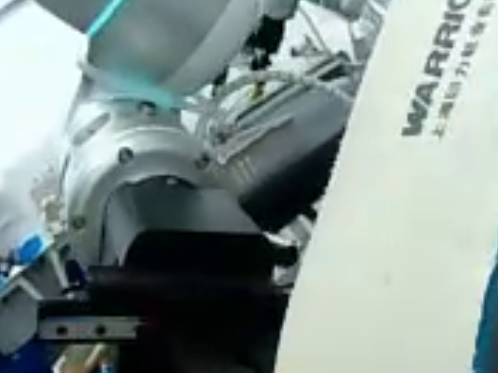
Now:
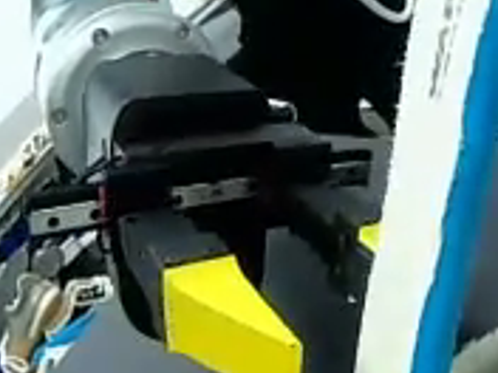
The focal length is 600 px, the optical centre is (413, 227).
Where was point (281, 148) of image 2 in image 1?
moved
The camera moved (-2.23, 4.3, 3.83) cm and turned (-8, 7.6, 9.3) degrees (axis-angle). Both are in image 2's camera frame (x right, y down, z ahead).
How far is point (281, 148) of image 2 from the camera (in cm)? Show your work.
Match in image 1: it moved, so can't triangulate
Depth ≈ 20.8 cm
